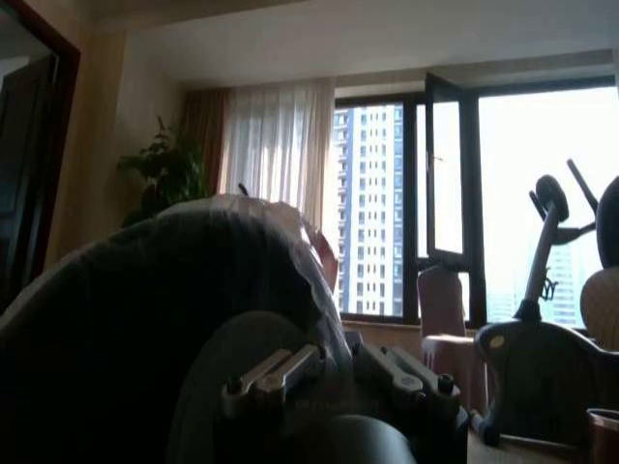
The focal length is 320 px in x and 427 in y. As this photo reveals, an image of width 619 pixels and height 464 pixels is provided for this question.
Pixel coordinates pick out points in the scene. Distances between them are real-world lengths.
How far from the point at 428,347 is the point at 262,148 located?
2214mm

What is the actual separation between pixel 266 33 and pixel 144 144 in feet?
4.519

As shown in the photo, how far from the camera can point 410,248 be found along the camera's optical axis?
3097 millimetres

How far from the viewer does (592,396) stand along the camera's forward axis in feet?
5.772

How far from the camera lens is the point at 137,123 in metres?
2.874

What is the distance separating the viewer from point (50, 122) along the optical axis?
2.569 m

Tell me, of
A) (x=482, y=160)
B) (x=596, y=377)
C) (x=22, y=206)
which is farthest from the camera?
(x=482, y=160)

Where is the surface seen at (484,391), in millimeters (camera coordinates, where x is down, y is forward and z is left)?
(783, 2137, -1181)

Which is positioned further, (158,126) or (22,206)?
(158,126)

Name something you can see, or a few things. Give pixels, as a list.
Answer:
- lined bin [164, 291]

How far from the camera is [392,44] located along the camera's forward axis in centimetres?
275.3

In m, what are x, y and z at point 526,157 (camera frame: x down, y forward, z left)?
(-0.597, 3.013, -2.079)

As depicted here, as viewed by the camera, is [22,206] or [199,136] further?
[199,136]

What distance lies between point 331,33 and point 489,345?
85.36 inches

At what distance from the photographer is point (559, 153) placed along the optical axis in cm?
294.2

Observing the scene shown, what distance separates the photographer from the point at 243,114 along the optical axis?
138.86 inches

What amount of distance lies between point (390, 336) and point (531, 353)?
1106 millimetres

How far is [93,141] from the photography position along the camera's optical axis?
2625 millimetres
